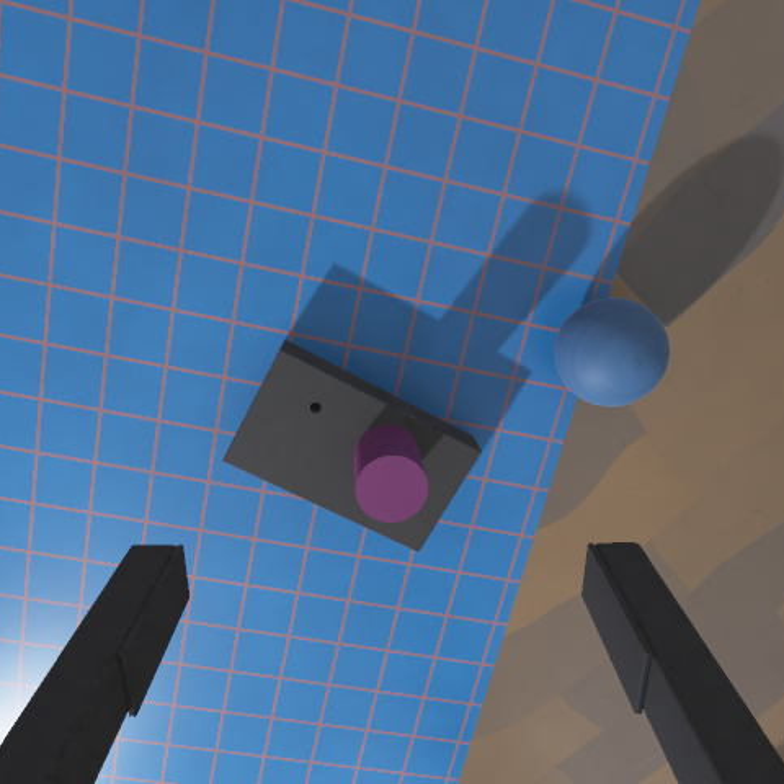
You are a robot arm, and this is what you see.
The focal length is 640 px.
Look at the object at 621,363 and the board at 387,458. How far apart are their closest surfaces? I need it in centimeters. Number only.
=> 4.3
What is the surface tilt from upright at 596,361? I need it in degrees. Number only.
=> 55
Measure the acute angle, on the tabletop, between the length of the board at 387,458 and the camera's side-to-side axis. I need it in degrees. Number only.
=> 29
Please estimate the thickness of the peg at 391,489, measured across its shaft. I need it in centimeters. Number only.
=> 2.6
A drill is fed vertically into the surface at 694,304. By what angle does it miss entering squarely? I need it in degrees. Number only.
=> 0
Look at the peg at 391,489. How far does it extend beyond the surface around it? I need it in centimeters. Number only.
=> 3.3
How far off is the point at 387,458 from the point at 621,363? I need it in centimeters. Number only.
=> 9.1
